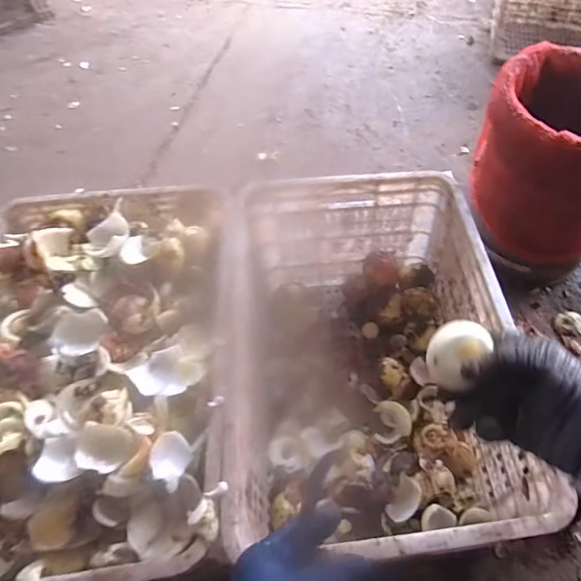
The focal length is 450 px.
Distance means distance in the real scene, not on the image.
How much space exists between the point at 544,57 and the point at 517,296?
0.45 metres

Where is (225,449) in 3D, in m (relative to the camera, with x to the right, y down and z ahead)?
(-0.064, 0.167, 0.499)

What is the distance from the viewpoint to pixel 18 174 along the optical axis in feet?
4.20

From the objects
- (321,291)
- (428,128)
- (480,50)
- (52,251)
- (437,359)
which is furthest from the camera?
(480,50)

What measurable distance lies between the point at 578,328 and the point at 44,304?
0.91m

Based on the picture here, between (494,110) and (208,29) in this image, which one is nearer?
(494,110)

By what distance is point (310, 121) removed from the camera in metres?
1.24

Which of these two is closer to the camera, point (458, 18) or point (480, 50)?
point (480, 50)

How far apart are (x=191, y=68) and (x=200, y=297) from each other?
3.640ft

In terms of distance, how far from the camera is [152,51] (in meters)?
1.57

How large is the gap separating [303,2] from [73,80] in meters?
0.86

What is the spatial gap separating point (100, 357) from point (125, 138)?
35.99 inches

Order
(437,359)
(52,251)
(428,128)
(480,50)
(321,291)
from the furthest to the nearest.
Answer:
(480,50) → (428,128) → (321,291) → (52,251) → (437,359)

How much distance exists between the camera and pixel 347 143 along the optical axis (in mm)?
1180

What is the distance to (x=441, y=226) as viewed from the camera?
74.9 centimetres

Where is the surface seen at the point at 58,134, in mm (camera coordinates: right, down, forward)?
(-630, -439, 1360)

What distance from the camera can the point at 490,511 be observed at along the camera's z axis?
2.048 ft

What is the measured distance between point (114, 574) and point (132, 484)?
75mm

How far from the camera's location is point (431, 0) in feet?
5.31

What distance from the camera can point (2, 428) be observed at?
553 mm

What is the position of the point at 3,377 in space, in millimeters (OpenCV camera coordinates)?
(-340, 104, 613)

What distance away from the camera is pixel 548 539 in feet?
2.12

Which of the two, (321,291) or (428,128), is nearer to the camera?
(321,291)
